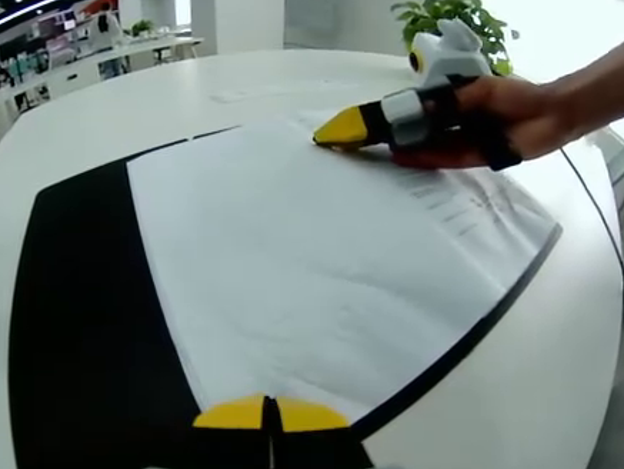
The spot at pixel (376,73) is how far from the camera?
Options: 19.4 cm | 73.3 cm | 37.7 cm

73.3 cm

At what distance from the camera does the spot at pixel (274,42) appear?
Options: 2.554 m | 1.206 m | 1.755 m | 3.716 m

2.554 m

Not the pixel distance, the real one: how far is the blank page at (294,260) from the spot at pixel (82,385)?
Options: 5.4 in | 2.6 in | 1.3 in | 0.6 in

5.4 in

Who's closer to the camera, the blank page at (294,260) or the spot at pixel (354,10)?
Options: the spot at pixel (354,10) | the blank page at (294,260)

the blank page at (294,260)

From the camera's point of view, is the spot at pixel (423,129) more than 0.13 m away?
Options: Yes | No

Yes

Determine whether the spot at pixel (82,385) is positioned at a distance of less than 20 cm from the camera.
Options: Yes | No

Yes

